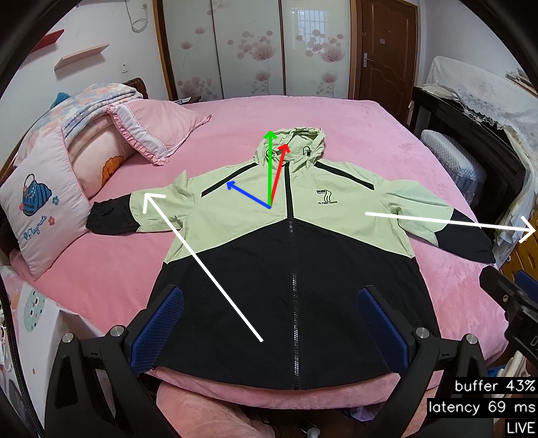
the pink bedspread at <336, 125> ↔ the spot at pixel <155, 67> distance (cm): 215
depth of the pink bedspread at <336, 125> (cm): 89
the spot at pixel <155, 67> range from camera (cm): 153
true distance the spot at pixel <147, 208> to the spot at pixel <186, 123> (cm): 64
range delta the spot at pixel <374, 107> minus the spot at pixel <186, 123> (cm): 21
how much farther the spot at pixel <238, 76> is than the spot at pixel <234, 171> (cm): 118
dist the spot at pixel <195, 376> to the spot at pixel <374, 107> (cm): 167
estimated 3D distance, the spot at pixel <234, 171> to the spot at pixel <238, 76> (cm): 191
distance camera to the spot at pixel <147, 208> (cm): 54
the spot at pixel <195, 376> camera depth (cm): 26
